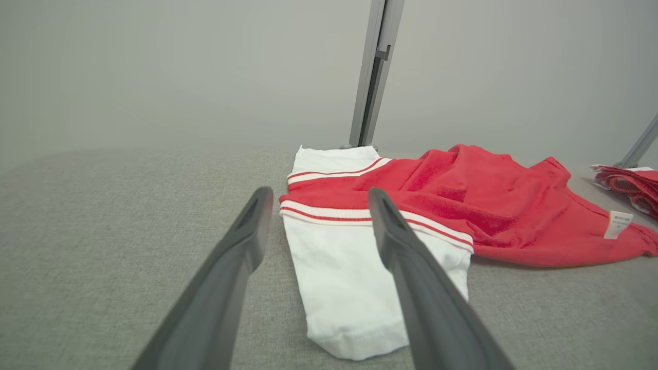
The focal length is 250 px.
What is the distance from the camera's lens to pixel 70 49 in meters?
0.507

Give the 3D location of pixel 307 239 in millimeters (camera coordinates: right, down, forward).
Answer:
(-17, 51, 201)

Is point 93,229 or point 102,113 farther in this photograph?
point 102,113

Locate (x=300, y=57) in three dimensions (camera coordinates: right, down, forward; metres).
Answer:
(-0.065, -0.276, 0.584)

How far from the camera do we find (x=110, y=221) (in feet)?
0.758

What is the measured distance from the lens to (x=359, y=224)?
0.689 feet

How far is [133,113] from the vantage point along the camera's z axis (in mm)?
601

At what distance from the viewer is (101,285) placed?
17.6 centimetres

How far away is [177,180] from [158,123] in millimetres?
430

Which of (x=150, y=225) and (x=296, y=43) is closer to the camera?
(x=150, y=225)

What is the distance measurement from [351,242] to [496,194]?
0.223m

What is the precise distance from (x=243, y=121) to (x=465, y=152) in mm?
514

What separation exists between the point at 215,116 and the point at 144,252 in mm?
497

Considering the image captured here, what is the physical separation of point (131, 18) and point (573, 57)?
1094 mm

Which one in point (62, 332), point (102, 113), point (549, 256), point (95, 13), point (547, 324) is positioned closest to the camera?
point (62, 332)

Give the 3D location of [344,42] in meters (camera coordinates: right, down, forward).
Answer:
(0.036, -0.309, 0.579)

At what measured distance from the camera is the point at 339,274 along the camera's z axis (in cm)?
18.3

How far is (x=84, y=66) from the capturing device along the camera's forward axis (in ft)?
1.738

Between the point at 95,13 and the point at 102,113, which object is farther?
the point at 102,113

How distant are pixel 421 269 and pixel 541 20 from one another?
0.845 m

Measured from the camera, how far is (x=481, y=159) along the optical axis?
1.366 ft

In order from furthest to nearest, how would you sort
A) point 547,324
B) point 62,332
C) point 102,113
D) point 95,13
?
point 102,113 > point 95,13 > point 547,324 > point 62,332

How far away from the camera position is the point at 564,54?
653mm
